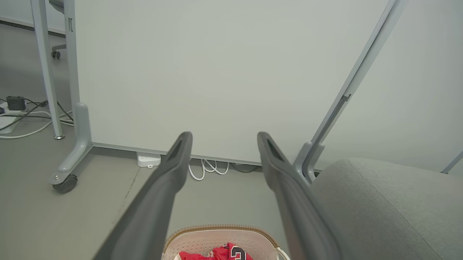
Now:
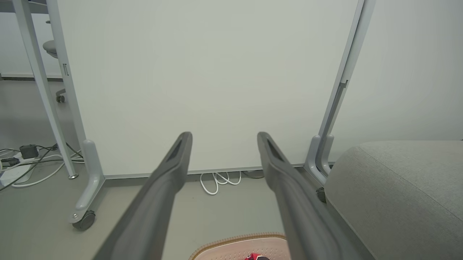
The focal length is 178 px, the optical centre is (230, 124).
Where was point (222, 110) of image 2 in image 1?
[224, 99]
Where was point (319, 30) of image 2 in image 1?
[336, 40]
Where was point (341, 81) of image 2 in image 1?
[344, 94]
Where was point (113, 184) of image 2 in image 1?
[99, 152]
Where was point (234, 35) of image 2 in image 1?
[251, 25]
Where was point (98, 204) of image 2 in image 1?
[81, 170]
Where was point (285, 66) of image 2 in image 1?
[294, 68]
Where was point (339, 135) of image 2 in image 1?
[329, 146]
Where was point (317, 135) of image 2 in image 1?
[310, 142]
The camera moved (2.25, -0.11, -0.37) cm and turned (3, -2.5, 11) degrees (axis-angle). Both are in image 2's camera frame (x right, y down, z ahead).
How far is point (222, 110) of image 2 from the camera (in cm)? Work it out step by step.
Match in image 1: (224, 99)
Lens distortion: small
Corrected for the turn = (224, 99) rotated by (-3, 2.5, -11) degrees = (228, 109)
Disparity in x = 228 - 222 = 6 px, too small to triangulate
Depth by eye: about 68.3 cm
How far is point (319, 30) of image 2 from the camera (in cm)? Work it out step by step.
Match in image 1: (336, 40)
Lens distortion: small
Corrected for the turn = (336, 40) rotated by (-3, 2.5, -11) degrees = (327, 30)
Disparity in x = 327 - 319 = 8 px, too small to triangulate
Depth by eye: about 62.9 cm
